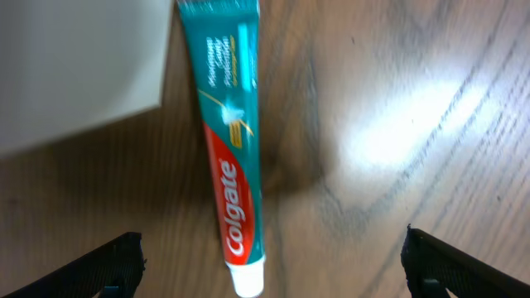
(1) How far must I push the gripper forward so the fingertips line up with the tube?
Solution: 54 millimeters.
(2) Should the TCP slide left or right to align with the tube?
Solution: Left.
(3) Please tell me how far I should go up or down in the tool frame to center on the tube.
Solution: 71 millimeters up.
